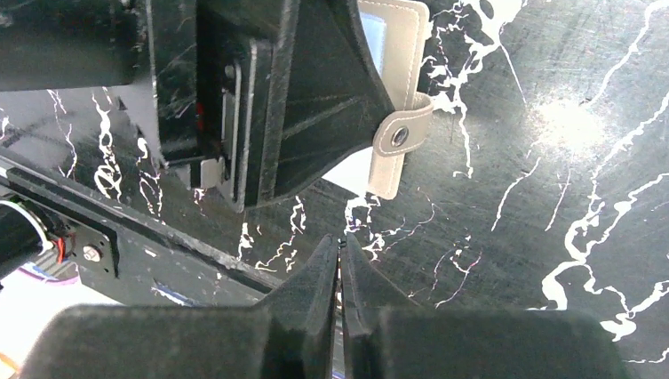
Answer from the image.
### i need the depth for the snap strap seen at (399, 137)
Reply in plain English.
17cm.

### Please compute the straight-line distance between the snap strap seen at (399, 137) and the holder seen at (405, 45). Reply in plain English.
Around 4cm, point to point.

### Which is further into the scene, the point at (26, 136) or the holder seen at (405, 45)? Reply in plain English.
I'd go with the point at (26, 136).

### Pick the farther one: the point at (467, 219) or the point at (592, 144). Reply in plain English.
I think the point at (467, 219).

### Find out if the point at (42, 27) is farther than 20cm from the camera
No.

